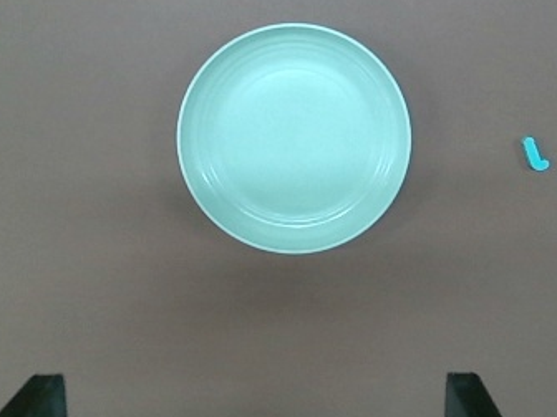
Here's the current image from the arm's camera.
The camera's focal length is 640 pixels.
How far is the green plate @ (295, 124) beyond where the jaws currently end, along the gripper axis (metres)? 0.403 m from the fingertips.
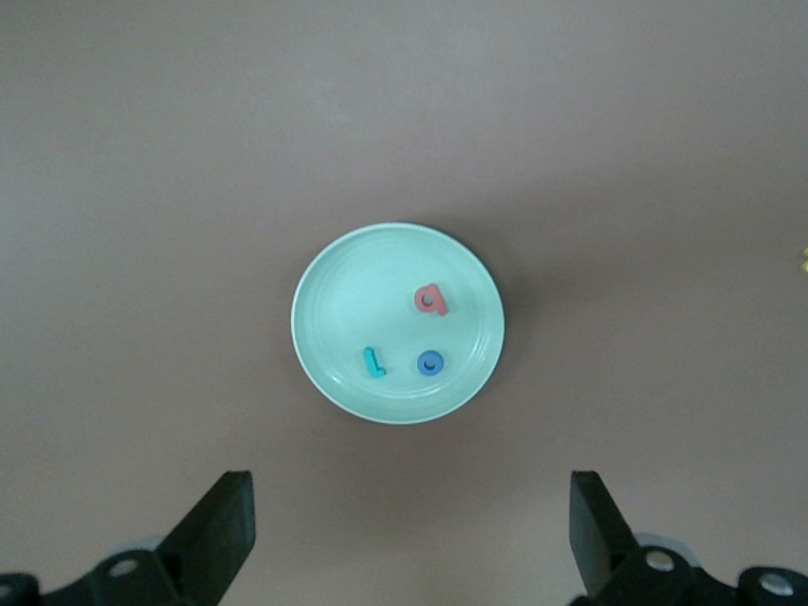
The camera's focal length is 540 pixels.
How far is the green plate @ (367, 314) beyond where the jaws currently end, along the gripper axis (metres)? 0.356 m from the fingertips.
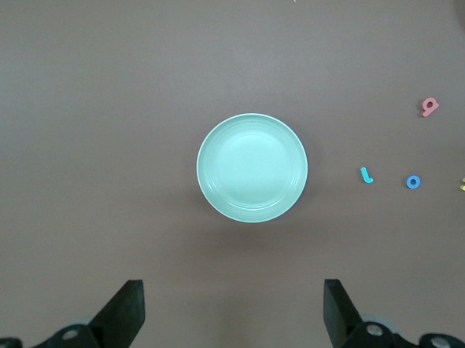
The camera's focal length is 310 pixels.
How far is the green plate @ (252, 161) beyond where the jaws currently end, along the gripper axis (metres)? 0.404 m from the fingertips.
